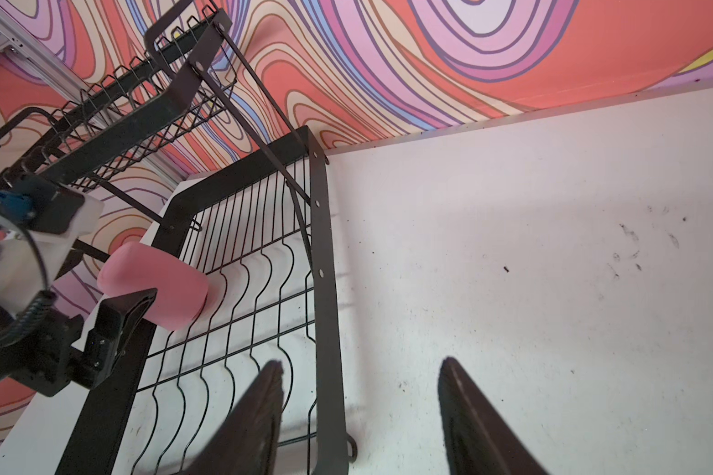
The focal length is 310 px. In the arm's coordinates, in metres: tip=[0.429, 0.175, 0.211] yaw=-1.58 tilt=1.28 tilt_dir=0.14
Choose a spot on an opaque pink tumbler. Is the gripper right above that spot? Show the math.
Opaque pink tumbler: pixel (140, 266)
Where the gripper would land: (468, 457)
Gap right in the image ≈ -0.309 m
Gap up in the image ≈ 0.170 m
Image right, in the arm's axes = (cos(yaw), sin(yaw)) = (cos(-1.58), sin(-1.58)) = (-0.009, -1.000)
Image up, in the arm's axes = (-sin(yaw), cos(yaw)) = (1.000, -0.009)
Move = gap right × image right + gap up × image up = -0.309 × (-0.009, -1.000) + 0.170 × (1.000, -0.009) = (0.173, 0.307) m
Goal = tip + move = (0.429, 0.175) + (0.173, 0.307) = (0.602, 0.482) m
Distance to move = √(0.173² + 0.307²) = 0.352 m
Lined up (within 0.02 m)? 0.352 ≥ 0.02, so no
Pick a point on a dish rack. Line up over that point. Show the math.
Dish rack: pixel (240, 225)
Where the gripper would land: (468, 457)
Gap right in the image ≈ -0.275 m
Gap up in the image ≈ 0.284 m
Image right, in the arm's axes = (cos(yaw), sin(yaw)) = (cos(-1.58), sin(-1.58)) = (-0.009, -1.000)
Image up, in the arm's axes = (-sin(yaw), cos(yaw)) = (1.000, -0.009)
Move = gap right × image right + gap up × image up = -0.275 × (-0.009, -1.000) + 0.284 × (1.000, -0.009) = (0.286, 0.272) m
Goal = tip + move = (0.429, 0.175) + (0.286, 0.272) = (0.715, 0.447) m
Distance to move = √(0.286² + 0.272²) = 0.395 m
Already lined up (within 0.02 m)? 0.395 ≥ 0.02, so no
